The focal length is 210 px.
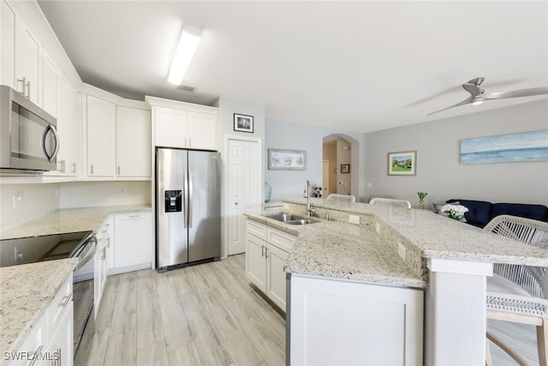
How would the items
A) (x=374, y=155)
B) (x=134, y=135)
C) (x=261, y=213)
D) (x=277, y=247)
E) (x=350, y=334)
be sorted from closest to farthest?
(x=350, y=334) < (x=277, y=247) < (x=261, y=213) < (x=134, y=135) < (x=374, y=155)

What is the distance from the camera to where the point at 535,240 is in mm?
1257

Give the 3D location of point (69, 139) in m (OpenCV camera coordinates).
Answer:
(-2.17, -0.46, 2.26)

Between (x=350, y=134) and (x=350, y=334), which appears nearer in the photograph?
(x=350, y=334)

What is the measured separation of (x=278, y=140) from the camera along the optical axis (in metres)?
4.81

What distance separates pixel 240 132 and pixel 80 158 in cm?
215

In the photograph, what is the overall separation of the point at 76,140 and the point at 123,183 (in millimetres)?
980

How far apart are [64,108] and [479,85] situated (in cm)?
479

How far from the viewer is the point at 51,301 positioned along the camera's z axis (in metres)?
0.90

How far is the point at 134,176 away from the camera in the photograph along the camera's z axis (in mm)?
3111

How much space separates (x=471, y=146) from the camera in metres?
4.21

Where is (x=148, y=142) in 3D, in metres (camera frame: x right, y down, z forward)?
(-1.90, -0.61, 3.21)

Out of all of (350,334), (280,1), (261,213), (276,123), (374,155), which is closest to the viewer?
(350,334)

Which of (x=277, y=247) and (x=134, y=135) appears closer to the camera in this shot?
(x=277, y=247)

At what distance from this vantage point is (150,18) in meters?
1.73

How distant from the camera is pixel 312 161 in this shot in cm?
532

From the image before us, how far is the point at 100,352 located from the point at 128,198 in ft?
7.51

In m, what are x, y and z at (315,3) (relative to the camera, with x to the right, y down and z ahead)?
(0.31, -1.32, 1.57)

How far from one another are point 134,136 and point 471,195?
6146 mm

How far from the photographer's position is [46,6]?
5.27ft

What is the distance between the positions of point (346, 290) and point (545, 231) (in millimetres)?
1239

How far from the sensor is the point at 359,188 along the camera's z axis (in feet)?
20.1
